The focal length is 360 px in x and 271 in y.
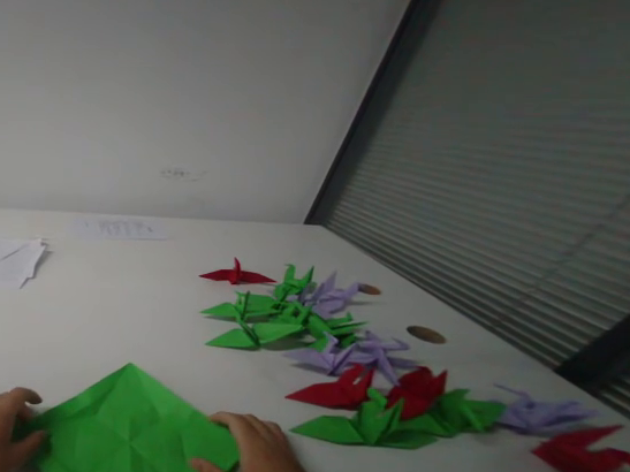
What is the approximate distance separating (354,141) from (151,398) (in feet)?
3.83

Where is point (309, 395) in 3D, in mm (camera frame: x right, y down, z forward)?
(-2, 274, 518)

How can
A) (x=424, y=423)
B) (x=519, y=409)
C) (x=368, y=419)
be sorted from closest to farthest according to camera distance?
(x=368, y=419)
(x=424, y=423)
(x=519, y=409)

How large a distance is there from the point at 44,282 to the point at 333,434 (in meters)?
0.54

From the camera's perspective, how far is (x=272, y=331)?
1.985ft

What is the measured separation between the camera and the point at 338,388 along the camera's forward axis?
536 mm

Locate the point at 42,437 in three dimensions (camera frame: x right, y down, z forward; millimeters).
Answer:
(-252, 281, 285)

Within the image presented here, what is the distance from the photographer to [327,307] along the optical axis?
788 mm

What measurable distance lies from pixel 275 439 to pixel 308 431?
10.3 cm

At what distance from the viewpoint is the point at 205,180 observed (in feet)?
3.98

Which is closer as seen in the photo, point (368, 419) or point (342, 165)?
point (368, 419)

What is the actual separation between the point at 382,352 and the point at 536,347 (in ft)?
1.25

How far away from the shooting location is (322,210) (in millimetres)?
1432

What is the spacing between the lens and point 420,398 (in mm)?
584

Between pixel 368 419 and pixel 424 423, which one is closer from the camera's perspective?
pixel 368 419

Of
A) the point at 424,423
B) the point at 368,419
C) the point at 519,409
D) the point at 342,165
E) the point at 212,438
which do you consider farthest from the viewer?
the point at 342,165

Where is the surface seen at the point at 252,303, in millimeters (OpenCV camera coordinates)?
(-102, 169, 731)

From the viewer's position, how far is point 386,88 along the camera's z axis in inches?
51.58

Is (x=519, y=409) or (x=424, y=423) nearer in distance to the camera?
(x=424, y=423)

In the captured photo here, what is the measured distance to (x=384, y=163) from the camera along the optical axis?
133.7 centimetres

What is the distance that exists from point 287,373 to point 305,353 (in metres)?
0.05

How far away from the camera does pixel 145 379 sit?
431 millimetres

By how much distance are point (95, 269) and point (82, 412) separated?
0.40 m
